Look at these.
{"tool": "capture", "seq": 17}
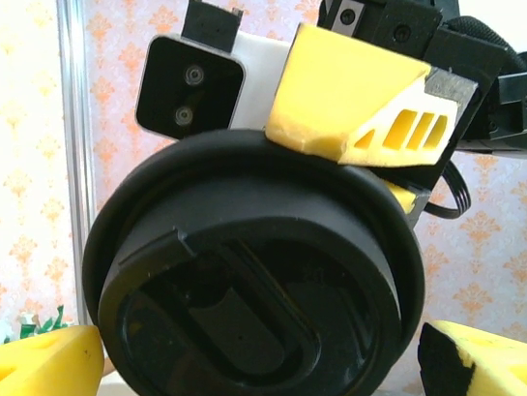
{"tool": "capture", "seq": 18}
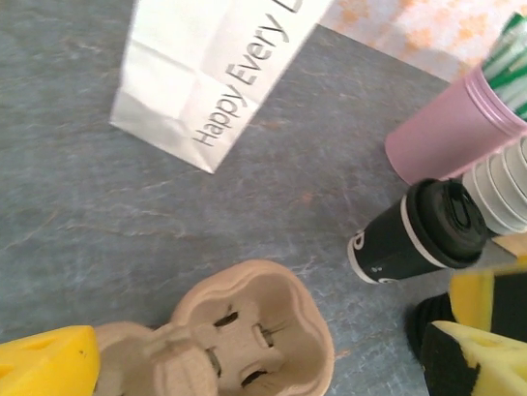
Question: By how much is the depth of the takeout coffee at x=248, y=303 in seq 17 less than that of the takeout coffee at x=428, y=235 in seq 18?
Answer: 24.8 cm

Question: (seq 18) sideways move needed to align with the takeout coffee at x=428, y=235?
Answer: right by 14.7 cm

